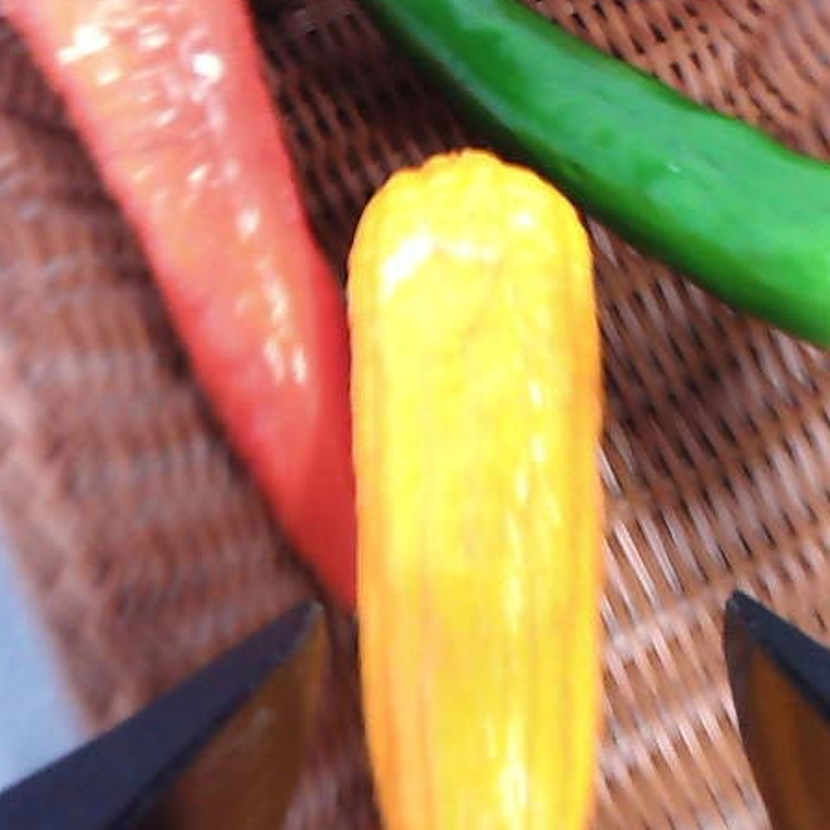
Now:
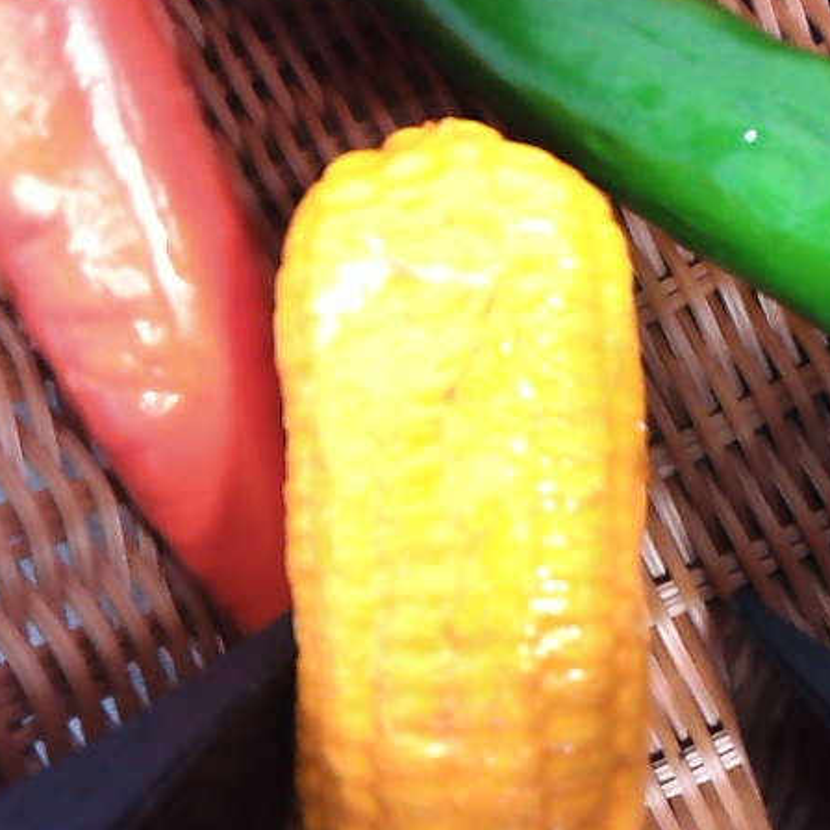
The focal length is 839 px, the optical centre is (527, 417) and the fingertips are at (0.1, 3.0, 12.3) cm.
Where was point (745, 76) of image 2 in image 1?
[670, 127]
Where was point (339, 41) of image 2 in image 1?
[382, 94]
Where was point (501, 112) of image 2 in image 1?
[500, 147]
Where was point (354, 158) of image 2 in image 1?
[403, 175]
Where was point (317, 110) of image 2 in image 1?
[364, 143]
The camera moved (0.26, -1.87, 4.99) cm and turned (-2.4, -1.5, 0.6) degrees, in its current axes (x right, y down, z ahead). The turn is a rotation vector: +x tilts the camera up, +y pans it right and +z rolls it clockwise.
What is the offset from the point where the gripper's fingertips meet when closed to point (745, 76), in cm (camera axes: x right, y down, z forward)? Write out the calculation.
In image 1: (670, 127)
Lens distortion: small
Without the rotation = (670, 127) rotated by (2.4, 1.5, -0.6) degrees = (692, 84)
Disparity in x = 692 - 745 = -53 px
Pixels from centre = 692 - 527 = 165 px
Depth = (focal length * move right - pixels from centre * move ahead) / disparity = (839 * 0.26 - 165 * 4.99) / (-53) = (218.14 - 823.35) / (-53) = -605.21 / (-53) = 11.4 cm
Right of the camera = (x - centre x) * depth / focal length = (745 - 527) * 11.4 / 839 = 3.0 cm
Down from the camera = (y - centre y) * depth / focal length = (76 - 417) * 11.4 / 839 = -4.6 cm
Offset = (right, down, depth) - fingertips = (3.0, -4.6, 11.4) - (0.1, 3.0, 12.3) = (2.9, -7.6, -0.9) cm
If I closed now, would that point be between the fingertips? no
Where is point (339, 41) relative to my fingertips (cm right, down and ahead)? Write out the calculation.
In image 1: (382, 94)
Lens distortion: small
Without the rotation = (382, 94) rotated by (2.4, 1.5, -0.6) degrees = (399, 56)
Disparity in x = 399 - 339 = 60 px
Pixels from centre = 399 - 527 = -128 px
Depth = (focal length * move right - pixels from centre * move ahead) / disparity = (839 * 0.26 - (-128) * 4.99) / 60 = (218.14 - (-638.72)) / 60 = 856.86 / 60 = 14.3 cm
Right of the camera = (x - centre x) * depth / focal length = (339 - 527) * 14.3 / 839 = -3.2 cm
Down from the camera = (y - centre y) * depth / focal length = (41 - 417) * 14.3 / 839 = -6.4 cm
Offset = (right, down, depth) - fingertips = (-3.2, -6.4, 14.3) - (0.1, 3.0, 12.3) = (-3.3, -9.4, 2.0) cm
If I closed now, would that point be between the fingertips? no
